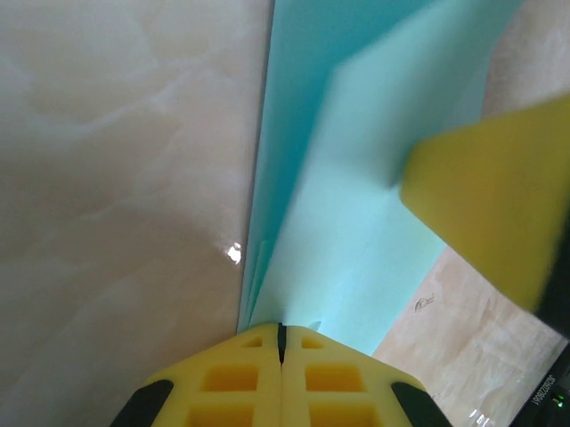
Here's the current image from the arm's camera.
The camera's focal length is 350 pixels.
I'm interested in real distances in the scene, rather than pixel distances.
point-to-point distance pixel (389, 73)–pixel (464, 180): 3.9 cm
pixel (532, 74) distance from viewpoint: 15.0 cm
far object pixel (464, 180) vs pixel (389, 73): pixel (389, 73)
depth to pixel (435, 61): 10.1 cm
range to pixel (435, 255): 13.8 cm
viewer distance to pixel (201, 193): 7.2 cm
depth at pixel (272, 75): 7.3 cm
